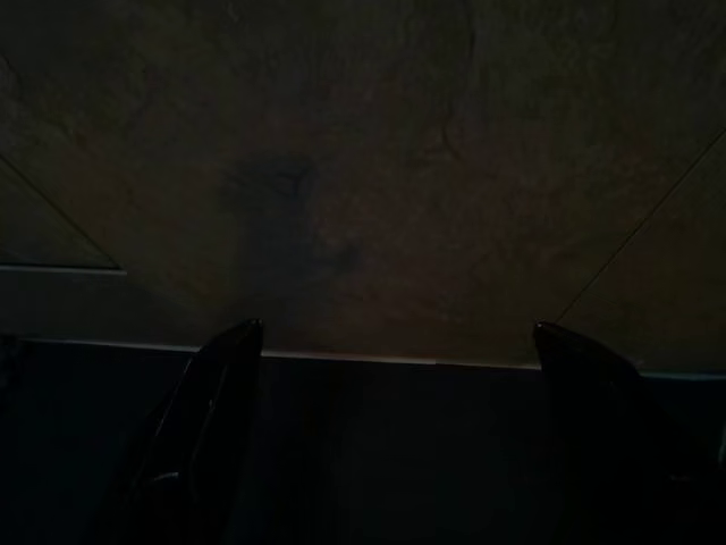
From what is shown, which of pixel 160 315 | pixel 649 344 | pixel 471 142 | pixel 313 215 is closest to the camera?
pixel 471 142

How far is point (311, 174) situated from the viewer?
0.348m

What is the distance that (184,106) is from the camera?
0.985 ft

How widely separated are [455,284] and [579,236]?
13.6 centimetres

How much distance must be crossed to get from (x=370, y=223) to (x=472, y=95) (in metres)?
0.151

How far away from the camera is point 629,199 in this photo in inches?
13.29

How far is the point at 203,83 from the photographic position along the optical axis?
0.282 meters

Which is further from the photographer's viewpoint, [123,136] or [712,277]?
[712,277]

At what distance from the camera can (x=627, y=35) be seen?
9.08 inches

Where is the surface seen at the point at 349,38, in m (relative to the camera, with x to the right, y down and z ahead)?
(-0.005, -0.123, 0.247)

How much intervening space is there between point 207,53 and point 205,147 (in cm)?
8.2

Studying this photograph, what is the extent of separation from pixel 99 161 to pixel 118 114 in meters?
0.065

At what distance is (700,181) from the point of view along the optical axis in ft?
1.034

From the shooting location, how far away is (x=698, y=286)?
44.0cm

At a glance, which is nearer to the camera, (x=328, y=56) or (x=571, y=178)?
(x=328, y=56)

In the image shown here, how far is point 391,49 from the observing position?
9.85 inches

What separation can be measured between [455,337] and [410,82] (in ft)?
1.387

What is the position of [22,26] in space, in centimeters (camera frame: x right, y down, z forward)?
(-19.0, -13.5, 25.9)

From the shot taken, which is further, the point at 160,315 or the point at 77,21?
the point at 160,315

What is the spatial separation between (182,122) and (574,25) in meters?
0.246

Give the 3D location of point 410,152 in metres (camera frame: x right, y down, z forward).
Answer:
(0.035, -0.079, 0.318)

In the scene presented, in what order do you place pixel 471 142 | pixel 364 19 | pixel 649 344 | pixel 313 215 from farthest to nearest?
pixel 649 344 > pixel 313 215 > pixel 471 142 > pixel 364 19

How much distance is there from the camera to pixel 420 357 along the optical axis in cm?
72.1
